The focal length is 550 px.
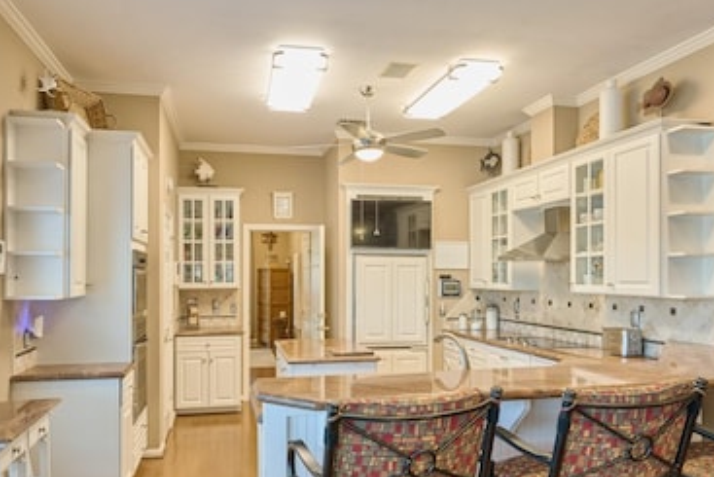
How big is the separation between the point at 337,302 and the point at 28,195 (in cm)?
335

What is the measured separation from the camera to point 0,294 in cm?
305

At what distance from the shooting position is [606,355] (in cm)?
405

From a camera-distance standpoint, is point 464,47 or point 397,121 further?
point 397,121

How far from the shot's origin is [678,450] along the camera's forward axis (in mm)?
1858

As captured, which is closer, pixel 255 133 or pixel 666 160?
pixel 666 160

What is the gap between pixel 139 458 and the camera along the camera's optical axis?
3914 mm

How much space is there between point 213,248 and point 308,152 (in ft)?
5.37

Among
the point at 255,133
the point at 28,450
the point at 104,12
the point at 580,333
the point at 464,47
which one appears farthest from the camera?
the point at 255,133

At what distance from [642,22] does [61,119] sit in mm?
3527

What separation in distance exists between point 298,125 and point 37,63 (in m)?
2.53

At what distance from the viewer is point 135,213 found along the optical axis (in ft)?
12.5

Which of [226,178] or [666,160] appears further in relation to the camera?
[226,178]

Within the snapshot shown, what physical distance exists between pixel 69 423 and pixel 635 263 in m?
3.80

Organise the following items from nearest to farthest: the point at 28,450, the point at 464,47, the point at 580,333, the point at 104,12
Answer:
the point at 28,450 → the point at 104,12 → the point at 464,47 → the point at 580,333

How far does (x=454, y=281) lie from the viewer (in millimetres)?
6141

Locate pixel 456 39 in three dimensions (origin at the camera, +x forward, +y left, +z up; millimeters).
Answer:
(3650, -627, 1261)

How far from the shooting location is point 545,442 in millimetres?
2448

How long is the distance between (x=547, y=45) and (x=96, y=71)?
319 centimetres

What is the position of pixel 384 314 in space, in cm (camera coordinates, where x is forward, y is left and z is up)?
(580, -28, -82)

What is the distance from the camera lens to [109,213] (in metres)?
3.76

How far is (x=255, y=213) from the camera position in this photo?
255 inches

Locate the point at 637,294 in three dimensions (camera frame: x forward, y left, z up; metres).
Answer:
(3.77, -1.88, -0.39)
